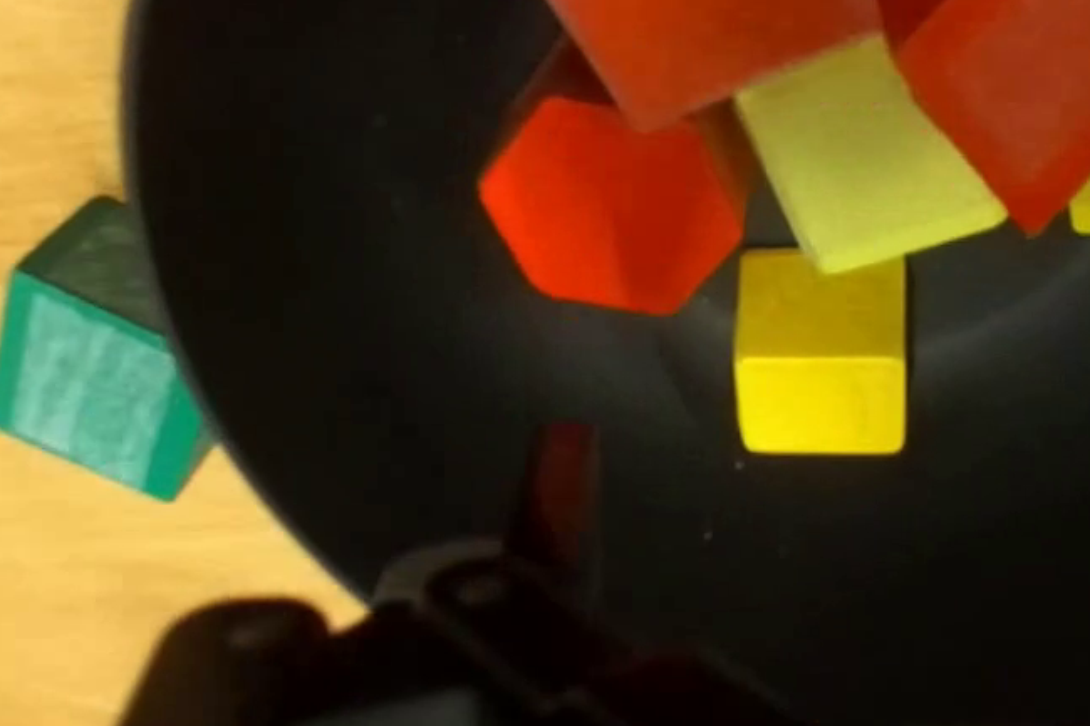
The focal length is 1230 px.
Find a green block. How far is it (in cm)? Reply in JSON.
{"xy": [89, 396], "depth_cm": 22.0}
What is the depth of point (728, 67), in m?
0.151
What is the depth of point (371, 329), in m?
0.187
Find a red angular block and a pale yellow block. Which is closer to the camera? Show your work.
Red angular block: pixel (612, 200), depth ≈ 17.5 cm
Pale yellow block: pixel (820, 321), depth ≈ 19.9 cm
Depths: 17.5 < 19.9
Closer: red angular block
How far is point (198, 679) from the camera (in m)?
0.099
